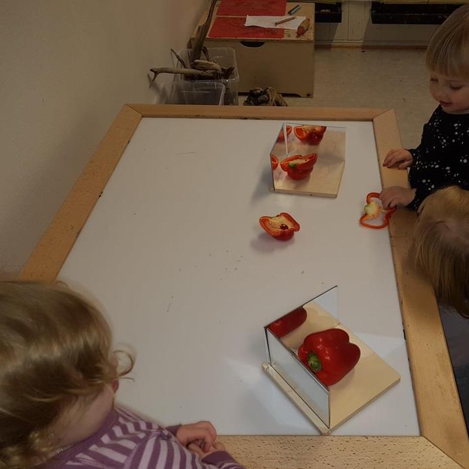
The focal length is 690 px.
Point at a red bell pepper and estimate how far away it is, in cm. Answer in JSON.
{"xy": [329, 355], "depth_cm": 114.5}
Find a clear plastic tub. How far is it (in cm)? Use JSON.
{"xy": [222, 61], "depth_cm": 257.1}
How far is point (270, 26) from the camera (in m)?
2.80
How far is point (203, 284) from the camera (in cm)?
128.5
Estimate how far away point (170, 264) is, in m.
1.32
